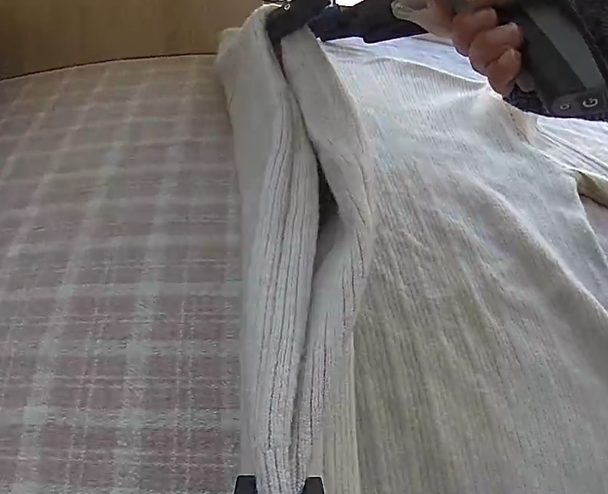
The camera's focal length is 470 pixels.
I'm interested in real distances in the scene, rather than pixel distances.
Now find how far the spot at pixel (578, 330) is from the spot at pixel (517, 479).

Approximately 12.0 centimeters.

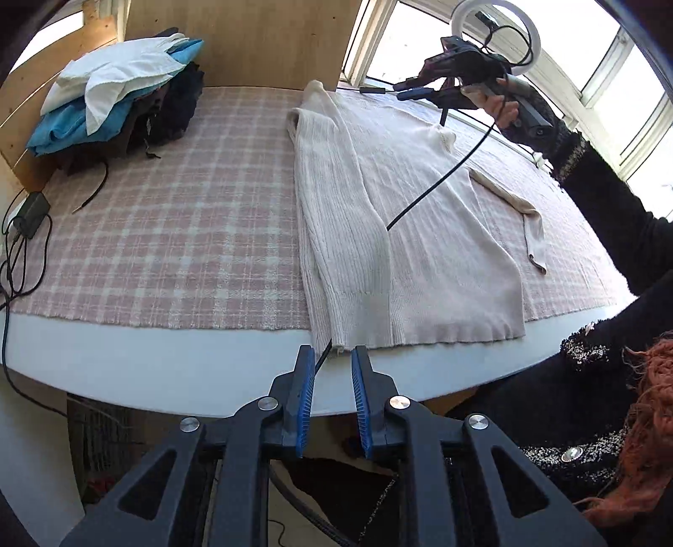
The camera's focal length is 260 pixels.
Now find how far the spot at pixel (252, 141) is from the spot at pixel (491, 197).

Approximately 52.5 centimeters.

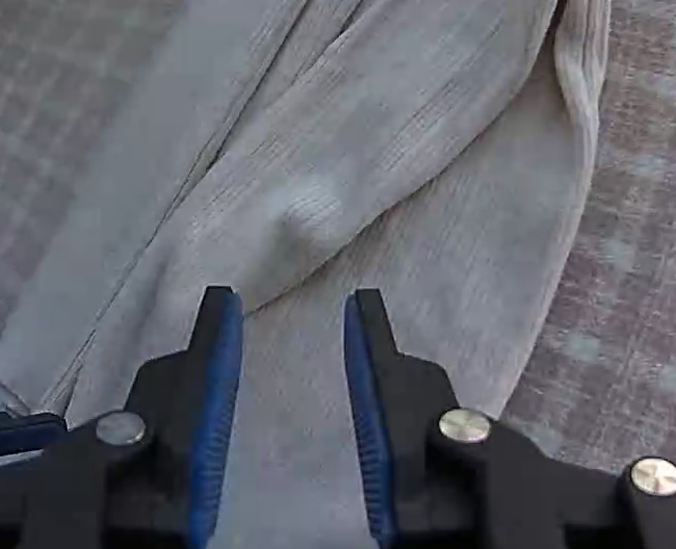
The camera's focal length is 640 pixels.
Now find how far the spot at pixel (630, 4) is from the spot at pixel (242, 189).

Approximately 19.9 centimeters.

